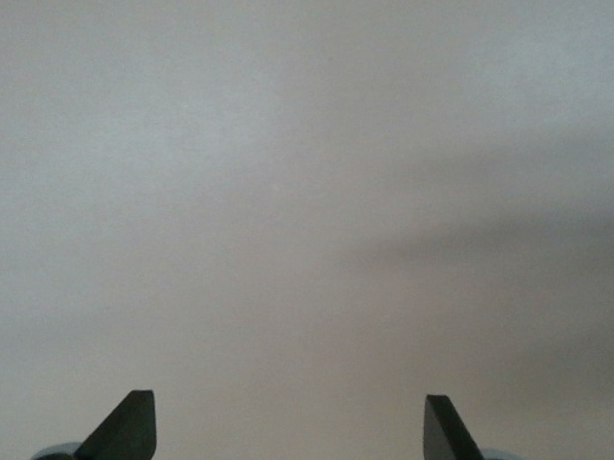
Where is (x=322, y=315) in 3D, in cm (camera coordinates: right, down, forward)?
(2.0, 10.5, 55.7)

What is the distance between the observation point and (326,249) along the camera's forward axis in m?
0.543

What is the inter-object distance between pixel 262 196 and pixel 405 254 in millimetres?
181

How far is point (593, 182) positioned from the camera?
510mm

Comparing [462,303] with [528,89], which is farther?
[462,303]

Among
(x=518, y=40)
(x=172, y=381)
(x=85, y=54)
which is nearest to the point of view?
(x=518, y=40)

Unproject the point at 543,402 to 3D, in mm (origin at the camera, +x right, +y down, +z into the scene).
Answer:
(299, 218, 557)

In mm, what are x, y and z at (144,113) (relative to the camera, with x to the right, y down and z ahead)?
(-185, -132, 530)

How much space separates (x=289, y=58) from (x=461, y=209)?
0.257 metres

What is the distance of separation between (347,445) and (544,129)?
1.492 ft

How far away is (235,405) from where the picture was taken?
0.585m

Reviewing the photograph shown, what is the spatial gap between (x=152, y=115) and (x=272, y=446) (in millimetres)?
441

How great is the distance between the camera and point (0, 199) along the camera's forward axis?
558 mm

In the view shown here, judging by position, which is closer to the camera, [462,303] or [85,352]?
[462,303]

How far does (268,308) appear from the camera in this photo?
0.559 meters

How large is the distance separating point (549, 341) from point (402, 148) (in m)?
0.298

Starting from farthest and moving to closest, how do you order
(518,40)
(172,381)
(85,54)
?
(172,381)
(85,54)
(518,40)

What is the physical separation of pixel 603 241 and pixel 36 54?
68.4cm

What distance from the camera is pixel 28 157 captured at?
54.7 centimetres

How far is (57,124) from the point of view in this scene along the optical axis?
0.538 metres

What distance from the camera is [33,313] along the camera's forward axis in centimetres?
58.0

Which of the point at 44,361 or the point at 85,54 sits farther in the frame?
the point at 44,361

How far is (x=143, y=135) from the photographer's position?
0.534 m
